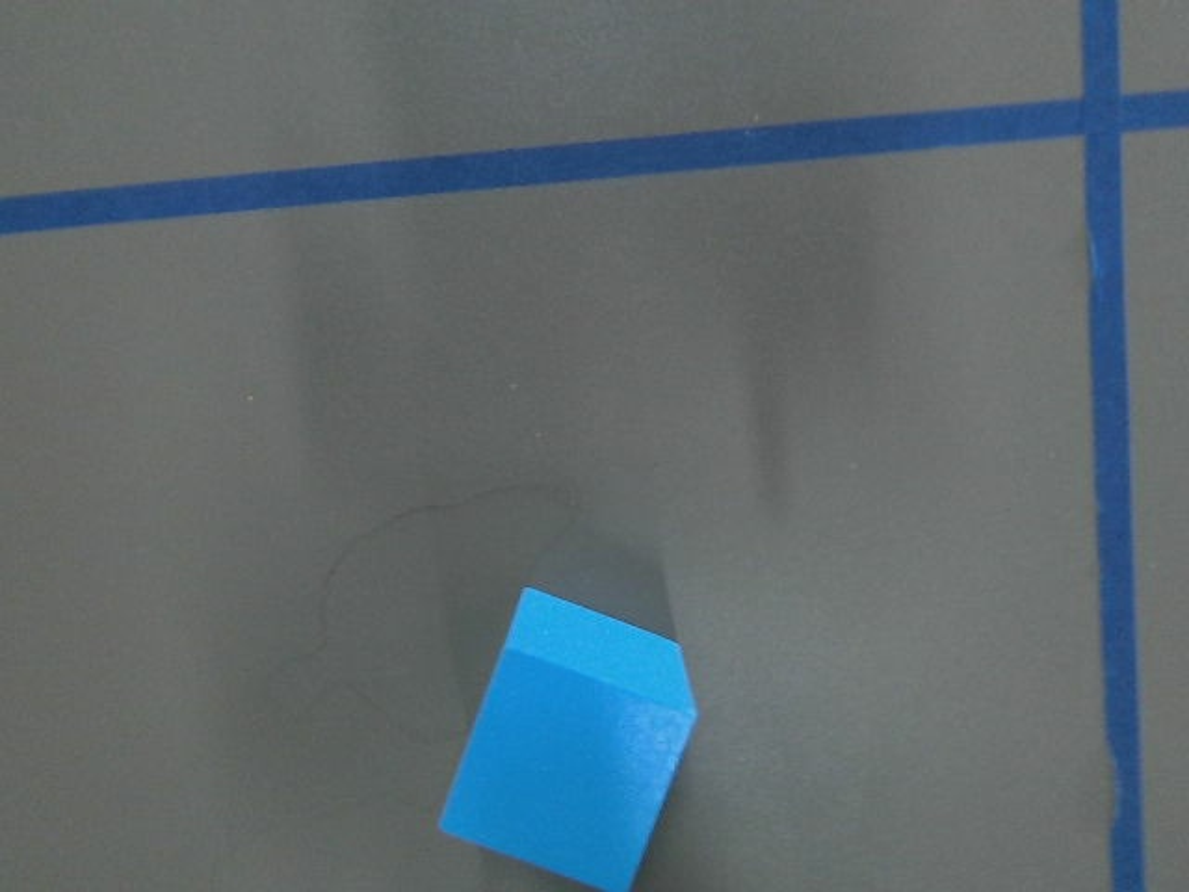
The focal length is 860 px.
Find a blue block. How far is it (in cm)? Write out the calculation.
Position in the image: (587, 714)
Endpoints: (482, 707), (672, 778)
Span in the image = sqrt((672 - 482)**2 + (778 - 707)**2) = 203 px
Physical span ~ 4.8 cm
Depth = focal length * physical span / span in the image = 860 * 4.8 / 203 = 20.3 cm
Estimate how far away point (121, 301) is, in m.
0.25
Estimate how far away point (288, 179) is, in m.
0.24
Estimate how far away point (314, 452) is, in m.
0.25
